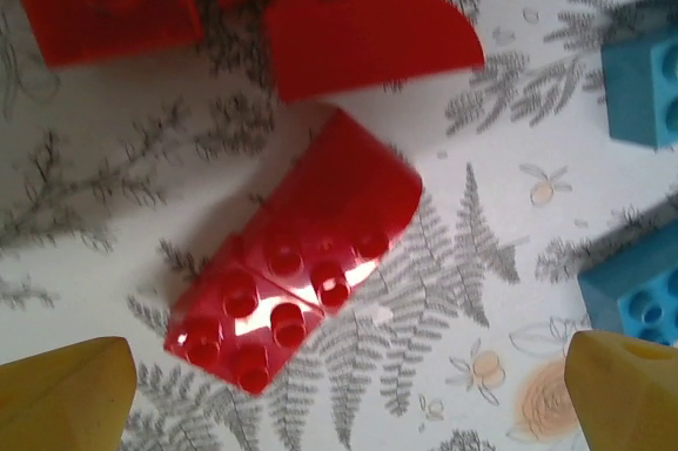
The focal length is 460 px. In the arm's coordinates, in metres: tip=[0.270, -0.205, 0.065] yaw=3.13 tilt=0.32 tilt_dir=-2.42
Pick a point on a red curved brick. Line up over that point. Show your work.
Red curved brick: pixel (303, 270)
Spot straight below the gripper: (322, 293)
Offset right in the image: about -0.004 m
Offset up in the image: about 0.006 m
Image right, in the arm's axes = (cos(yaw), sin(yaw)) = (cos(3.13), sin(3.13)) = (-1.000, 0.012)
Image up, in the arm's axes = (-sin(yaw), cos(yaw)) = (-0.012, -1.000)
Move = offset right * image right + offset up * image up = -0.004 * (-1.000, 0.012) + 0.006 * (-0.012, -1.000) = (0.004, -0.006) m
Goal = tip + move = (0.270, -0.205) + (0.004, -0.006) = (0.274, -0.211) m
Length of the move = sqrt(0.004^2 + (-0.006)^2) = 0.007 m
Lined up before the move (within 0.02 m)? 0.007 < 0.02, so yes
